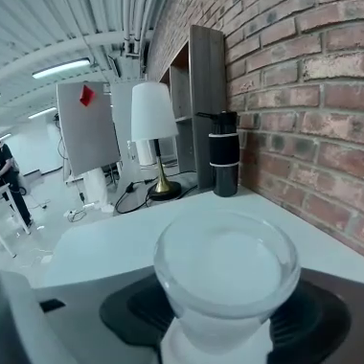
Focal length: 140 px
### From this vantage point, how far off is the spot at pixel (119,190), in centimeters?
The spot at pixel (119,190) sits about 68.5cm away.

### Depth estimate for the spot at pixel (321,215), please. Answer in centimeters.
Somewhere near 21.5cm.

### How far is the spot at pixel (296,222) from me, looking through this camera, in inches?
I'd say 10.3in.

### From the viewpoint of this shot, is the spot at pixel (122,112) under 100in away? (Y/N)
Y

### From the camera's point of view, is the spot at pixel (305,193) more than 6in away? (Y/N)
Y

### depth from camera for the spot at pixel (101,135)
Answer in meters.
The depth is 1.459m.

